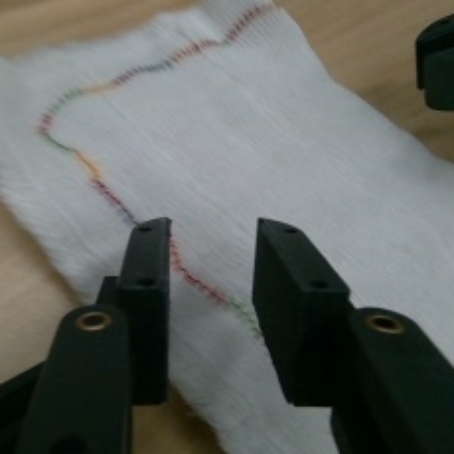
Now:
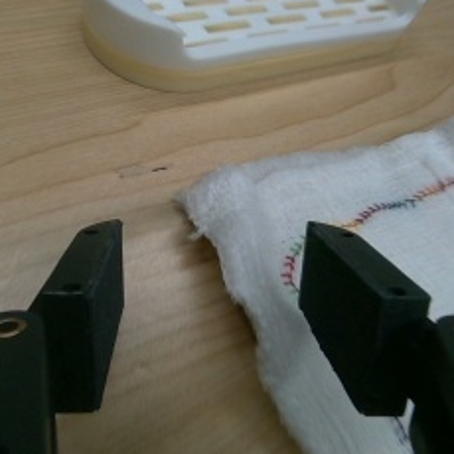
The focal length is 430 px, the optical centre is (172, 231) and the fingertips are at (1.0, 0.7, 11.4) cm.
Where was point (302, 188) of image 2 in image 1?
[63, 63]
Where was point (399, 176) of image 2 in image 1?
[159, 46]
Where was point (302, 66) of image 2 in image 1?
out of view
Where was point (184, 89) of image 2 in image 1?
out of view
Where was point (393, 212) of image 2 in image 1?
[151, 73]
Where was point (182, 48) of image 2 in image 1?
out of view
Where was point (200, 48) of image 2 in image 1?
out of view
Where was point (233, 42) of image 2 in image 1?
out of view
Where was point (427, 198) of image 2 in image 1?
[183, 60]
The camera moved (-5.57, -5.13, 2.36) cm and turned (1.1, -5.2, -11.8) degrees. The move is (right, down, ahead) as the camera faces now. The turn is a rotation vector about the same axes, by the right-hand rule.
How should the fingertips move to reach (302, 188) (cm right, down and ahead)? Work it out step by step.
Same point in image 1: (63, 63)
Lens distortion: small
With the camera's turn undone = (63, 63) rotated by (-1.1, 5.2, 11.8) degrees = (139, 60)
Parallax in x = 139 - 302 = -163 px
Pixels from centre = 139 - 172 = -33 px
Depth = (focal length * move right - pixels from centre * move ahead) / parallax = (430 * (-5.57) - (-33) * 2.36) / (-163) = (-2395.1 - (-77.88)) / (-163) = -2317.22 / (-163) = 14.2 cm
Right of the camera = (x - centre x) * depth / focal length = (302 - 172) * 14.2 / 430 = 4.3 cm
Down from the camera = (y - centre y) * depth / focal length = (188 - 231) * 14.2 / 430 = -1.4 cm
Offset = (right, down, depth) - fingertips = (4.3, -1.4, 14.2) - (1.0, 0.7, 11.4) = (3.3, -2.1, 2.8) cm
Between the fingers? no
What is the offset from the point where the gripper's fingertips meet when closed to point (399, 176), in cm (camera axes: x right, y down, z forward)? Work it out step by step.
Same point in image 1: (159, 46)
Lens distortion: small
With the camera's turn undone = (159, 46) rotated by (-1.1, 5.2, 11.8) degrees = (235, 60)
Parallax in x = 235 - 399 = -164 px
Pixels from centre = 235 - 172 = 63 px
Depth = (focal length * move right - pixels from centre * move ahead) / parallax = (430 * (-5.57) - 63 * 2.36) / (-164) = (-2395.1 - 148.68) / (-164) = -2543.78 / (-164) = 15.5 cm
Right of the camera = (x - centre x) * depth / focal length = (399 - 172) * 15.5 / 430 = 8.2 cm
Down from the camera = (y - centre y) * depth / focal length = (176 - 231) * 15.5 / 430 = -2.0 cm
Offset = (right, down, depth) - fingertips = (8.2, -2.0, 15.5) - (1.0, 0.7, 11.4) = (7.2, -2.7, 4.1) cm
Between the fingers? no
